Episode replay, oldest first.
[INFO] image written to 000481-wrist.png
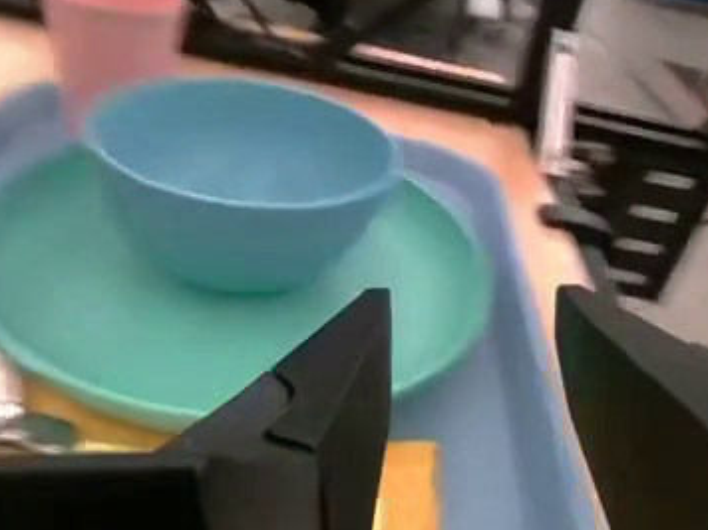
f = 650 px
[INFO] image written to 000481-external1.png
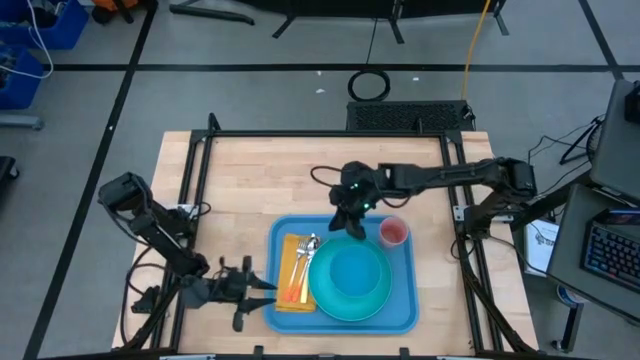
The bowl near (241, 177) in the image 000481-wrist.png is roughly 13 cm across.
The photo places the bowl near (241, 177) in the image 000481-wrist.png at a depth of 38 cm.
